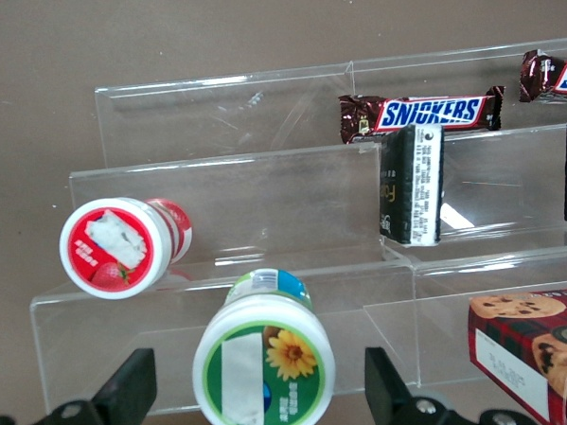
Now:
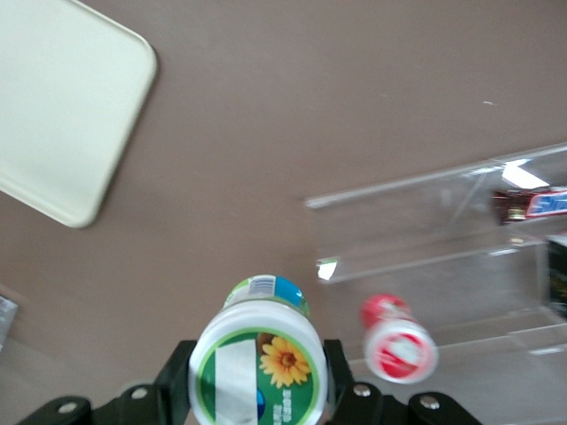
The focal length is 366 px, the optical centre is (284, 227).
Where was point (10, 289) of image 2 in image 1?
out of view
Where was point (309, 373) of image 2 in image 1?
moved
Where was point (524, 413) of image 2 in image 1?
hidden
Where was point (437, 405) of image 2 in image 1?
on the gripper
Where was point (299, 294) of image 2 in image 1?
moved
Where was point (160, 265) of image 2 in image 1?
out of view
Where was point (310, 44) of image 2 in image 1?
out of view
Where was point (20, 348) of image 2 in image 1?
out of view
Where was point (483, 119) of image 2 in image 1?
[338, 19]
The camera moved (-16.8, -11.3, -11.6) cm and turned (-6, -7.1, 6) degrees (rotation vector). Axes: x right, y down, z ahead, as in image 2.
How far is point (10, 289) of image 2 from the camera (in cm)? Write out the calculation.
In image 1: out of view, so can't triangulate
Depth ≈ 52.9 cm
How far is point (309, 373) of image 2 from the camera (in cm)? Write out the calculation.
In image 1: it moved, so can't triangulate
Depth ≈ 13.5 cm
